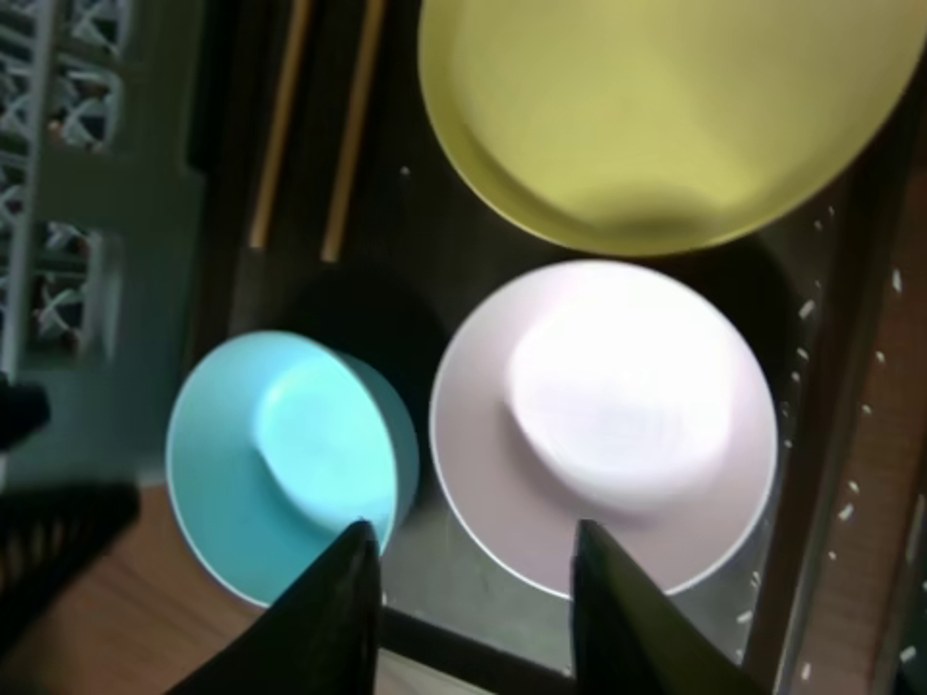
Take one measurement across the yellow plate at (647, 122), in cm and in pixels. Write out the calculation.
Actual size ~ 16.4 cm
Edge pixels: (435, 128), (877, 128)
Size in pixels = 877 - 435 = 442 px
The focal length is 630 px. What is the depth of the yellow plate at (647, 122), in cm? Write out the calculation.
Distance = focal length * actual size / size in pixels = 630 * 16.4 / 442 = 23.4 cm
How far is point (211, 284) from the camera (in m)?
0.327
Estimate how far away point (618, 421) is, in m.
0.256
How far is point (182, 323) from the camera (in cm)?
32.3
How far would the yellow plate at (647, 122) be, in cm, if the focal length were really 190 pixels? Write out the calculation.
Distance = focal length * actual size / size in pixels = 190 * 16.4 / 442 = 7.0 cm
